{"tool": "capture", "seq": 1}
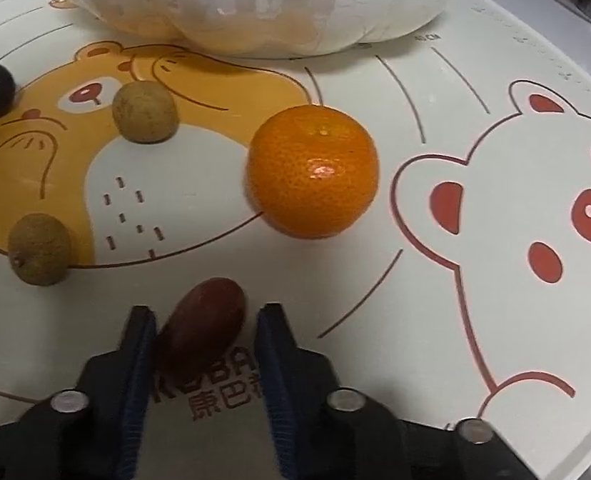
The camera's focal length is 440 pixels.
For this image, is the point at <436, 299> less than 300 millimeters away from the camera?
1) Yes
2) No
1
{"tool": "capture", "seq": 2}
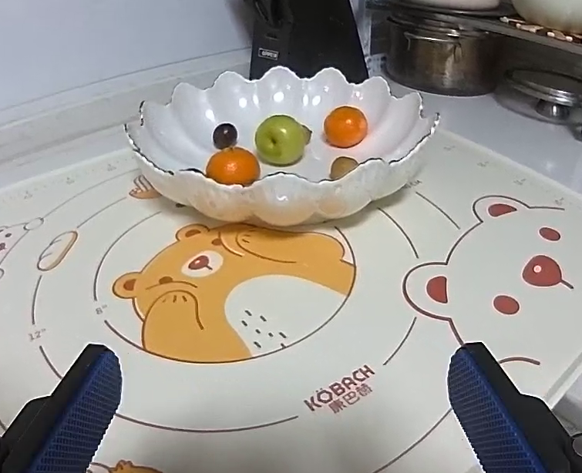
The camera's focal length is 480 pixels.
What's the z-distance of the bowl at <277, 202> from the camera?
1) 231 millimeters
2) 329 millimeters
2
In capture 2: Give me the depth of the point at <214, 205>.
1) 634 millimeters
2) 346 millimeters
2
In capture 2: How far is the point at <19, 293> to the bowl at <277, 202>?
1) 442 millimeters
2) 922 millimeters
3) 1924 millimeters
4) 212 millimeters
4
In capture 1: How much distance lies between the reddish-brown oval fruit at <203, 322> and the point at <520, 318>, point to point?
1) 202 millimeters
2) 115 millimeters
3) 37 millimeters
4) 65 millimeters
2
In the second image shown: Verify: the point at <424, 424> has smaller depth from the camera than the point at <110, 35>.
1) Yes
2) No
1
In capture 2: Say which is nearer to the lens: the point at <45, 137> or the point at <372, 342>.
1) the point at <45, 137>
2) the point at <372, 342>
2
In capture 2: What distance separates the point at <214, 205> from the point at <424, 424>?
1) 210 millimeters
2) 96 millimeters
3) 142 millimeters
1
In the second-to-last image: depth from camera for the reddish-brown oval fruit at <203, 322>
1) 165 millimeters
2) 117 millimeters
2
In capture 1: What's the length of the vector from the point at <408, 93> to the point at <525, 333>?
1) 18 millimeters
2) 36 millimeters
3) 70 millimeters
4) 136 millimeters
4
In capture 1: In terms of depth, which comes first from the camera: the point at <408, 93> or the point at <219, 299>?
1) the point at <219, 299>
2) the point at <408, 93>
1
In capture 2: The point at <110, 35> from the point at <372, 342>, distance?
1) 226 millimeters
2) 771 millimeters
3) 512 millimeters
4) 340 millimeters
3
